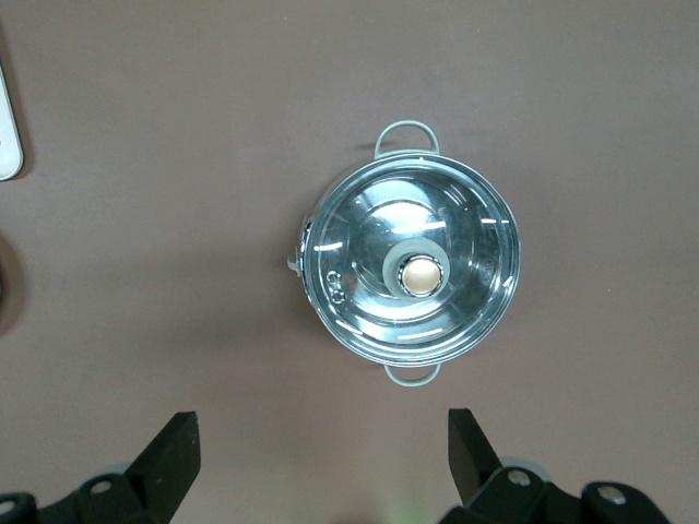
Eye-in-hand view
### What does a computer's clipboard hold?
Copied or cut data, ready to paste

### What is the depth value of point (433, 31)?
about 54.6 centimeters

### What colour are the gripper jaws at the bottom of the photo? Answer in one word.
Black

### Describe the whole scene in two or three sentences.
A round pot with a clear lid sits on a plain greyish-brown surface, seen from above. Two black gripper jaws reach in from the bottom edge. Part of a white object with a rounded corner shows at the left edge.

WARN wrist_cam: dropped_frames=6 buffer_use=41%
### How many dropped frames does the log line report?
6 frames

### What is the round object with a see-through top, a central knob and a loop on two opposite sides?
It is a cooking pot with a glass lid.

